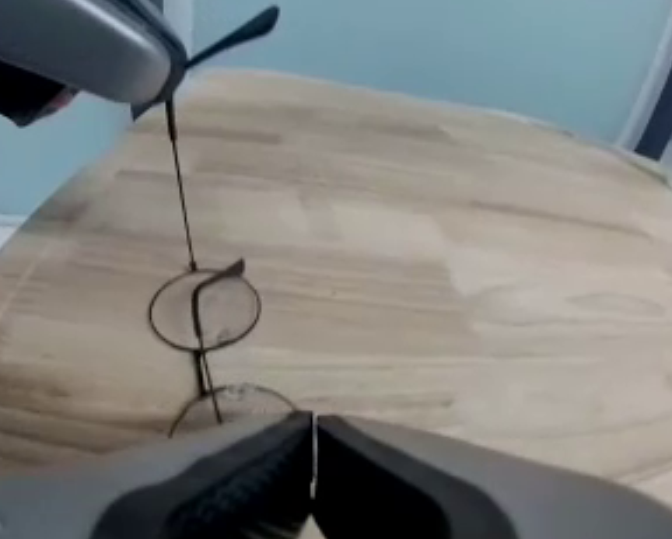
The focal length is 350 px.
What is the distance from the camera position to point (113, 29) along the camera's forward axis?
0.081 meters

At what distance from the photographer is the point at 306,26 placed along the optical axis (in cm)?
84.1

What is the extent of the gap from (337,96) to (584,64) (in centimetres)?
100.2

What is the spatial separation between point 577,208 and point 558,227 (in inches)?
3.17

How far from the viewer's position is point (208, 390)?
0.460 ft

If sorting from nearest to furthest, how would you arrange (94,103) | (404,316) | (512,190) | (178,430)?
(178,430) → (404,316) → (512,190) → (94,103)

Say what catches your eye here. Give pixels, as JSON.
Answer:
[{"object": "glasses", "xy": [199, 311]}]

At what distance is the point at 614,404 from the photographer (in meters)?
0.169

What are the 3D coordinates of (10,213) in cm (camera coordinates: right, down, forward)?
(-138.2, -22.2, 114.4)

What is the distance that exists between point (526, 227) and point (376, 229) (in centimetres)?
14.9

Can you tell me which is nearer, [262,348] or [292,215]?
[262,348]

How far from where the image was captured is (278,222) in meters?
0.238

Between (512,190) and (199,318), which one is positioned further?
(512,190)

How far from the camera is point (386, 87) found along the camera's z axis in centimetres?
97.6

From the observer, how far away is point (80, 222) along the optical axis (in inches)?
7.81

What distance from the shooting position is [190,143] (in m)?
0.311

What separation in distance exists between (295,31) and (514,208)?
840 mm

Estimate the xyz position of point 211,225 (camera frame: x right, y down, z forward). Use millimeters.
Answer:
(-82, -29, 223)
